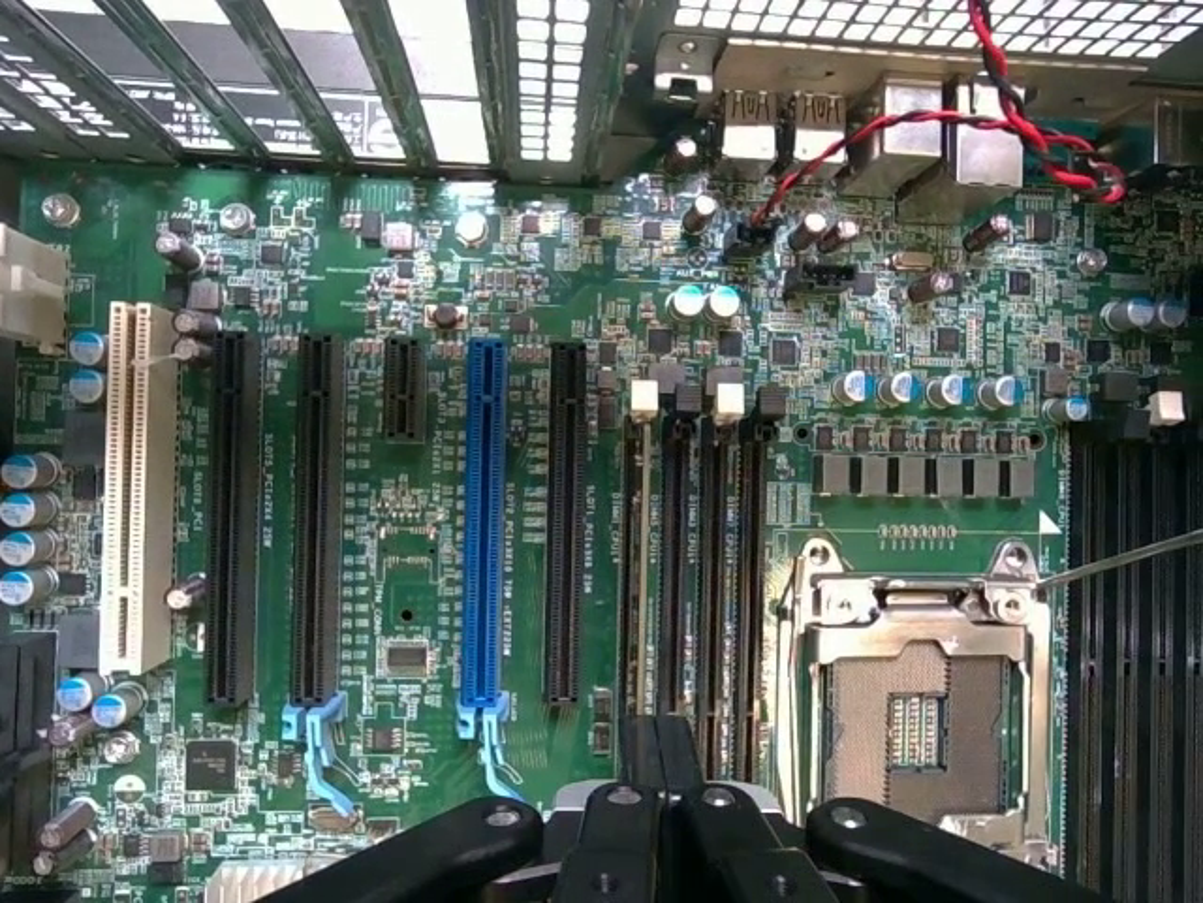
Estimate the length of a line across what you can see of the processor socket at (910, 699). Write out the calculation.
Real span ≈ 7.8 cm
Endpoints: (775, 699), (1047, 701)
Span in the image = sqrt((1047 - 775)^2 + (701 - 699)^2) = 272 px
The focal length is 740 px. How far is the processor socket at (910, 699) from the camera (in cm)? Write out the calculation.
Distance from the camera = focal length * real span / span in the image = 740 * 7.8 / 272 = 21.2 cm
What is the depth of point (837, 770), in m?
0.197
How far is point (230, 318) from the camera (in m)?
0.188
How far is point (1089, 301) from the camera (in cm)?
20.8
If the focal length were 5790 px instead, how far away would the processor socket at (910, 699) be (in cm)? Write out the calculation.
Distance from the camera = focal length * real span / span in the image = 5790 * 7.8 / 272 = 166.0 cm
